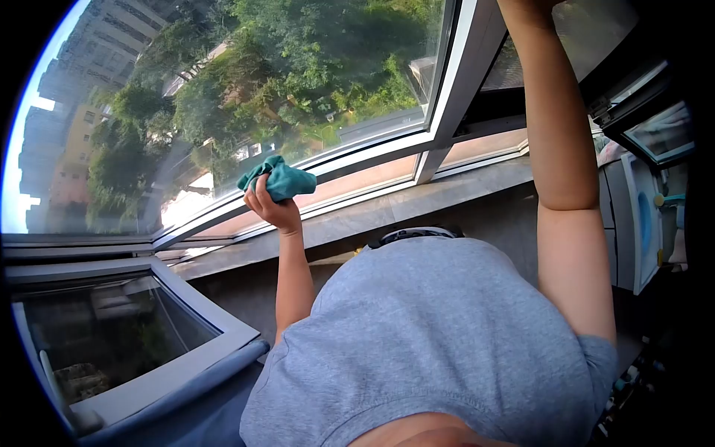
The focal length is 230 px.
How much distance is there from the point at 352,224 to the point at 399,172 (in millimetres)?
323

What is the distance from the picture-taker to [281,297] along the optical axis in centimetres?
43.6

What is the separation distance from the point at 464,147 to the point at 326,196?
71.4 centimetres

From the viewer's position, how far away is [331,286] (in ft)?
0.913

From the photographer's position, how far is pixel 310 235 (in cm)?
108.8

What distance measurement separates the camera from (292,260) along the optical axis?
0.459 m

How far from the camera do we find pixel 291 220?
17.75 inches

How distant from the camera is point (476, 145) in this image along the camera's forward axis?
977 millimetres

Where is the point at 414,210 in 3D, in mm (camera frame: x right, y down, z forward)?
(278, -47, 1009)

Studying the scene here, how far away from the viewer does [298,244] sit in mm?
470

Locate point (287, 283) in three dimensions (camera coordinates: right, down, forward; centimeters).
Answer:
(-13.4, 12.8, 44.4)

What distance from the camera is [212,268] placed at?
1.198 metres

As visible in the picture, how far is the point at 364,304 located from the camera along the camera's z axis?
0.732 ft

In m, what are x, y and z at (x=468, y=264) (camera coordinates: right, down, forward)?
(0.126, 0.047, 0.227)

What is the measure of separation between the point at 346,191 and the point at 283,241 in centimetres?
58.3
